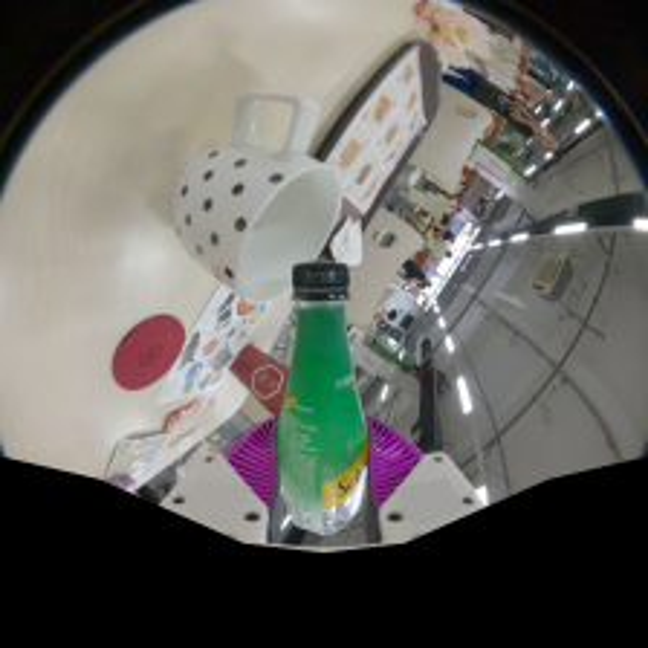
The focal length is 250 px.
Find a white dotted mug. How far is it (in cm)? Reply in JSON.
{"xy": [256, 203], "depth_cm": 11.7}
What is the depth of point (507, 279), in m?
4.690
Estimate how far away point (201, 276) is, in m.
0.230
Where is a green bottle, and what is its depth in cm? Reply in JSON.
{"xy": [322, 406], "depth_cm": 9.9}
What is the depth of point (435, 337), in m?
7.138
